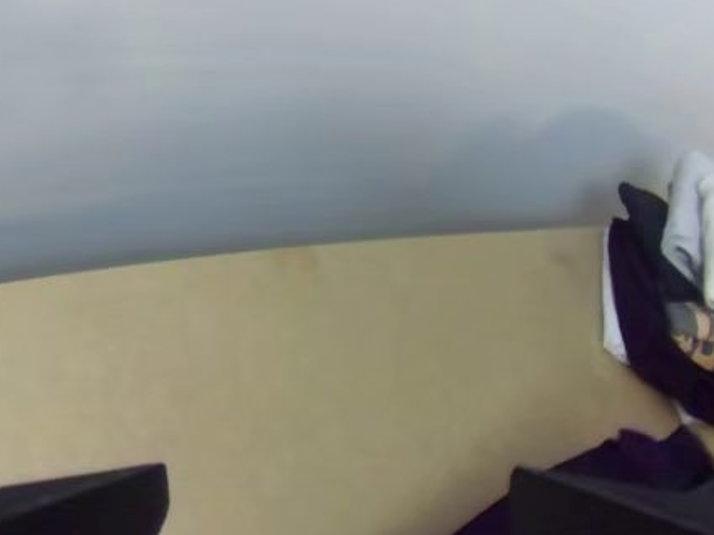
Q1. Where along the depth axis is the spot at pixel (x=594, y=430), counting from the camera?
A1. 50.8cm

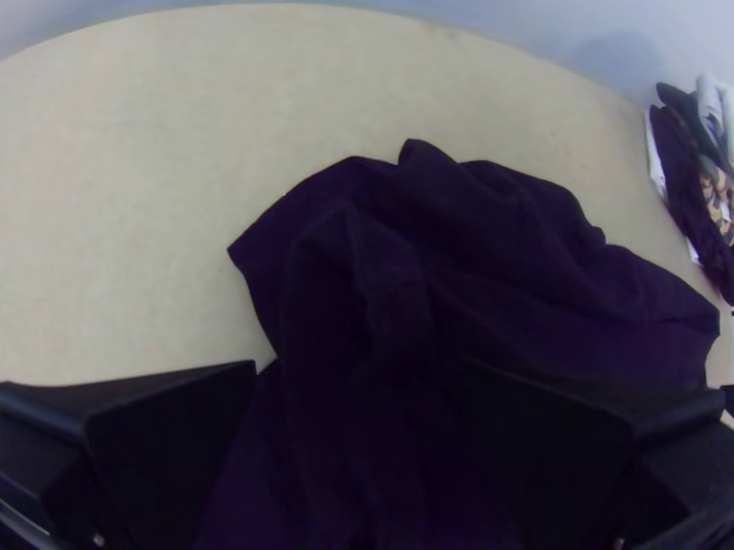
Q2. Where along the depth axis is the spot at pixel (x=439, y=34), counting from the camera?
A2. 29.0cm

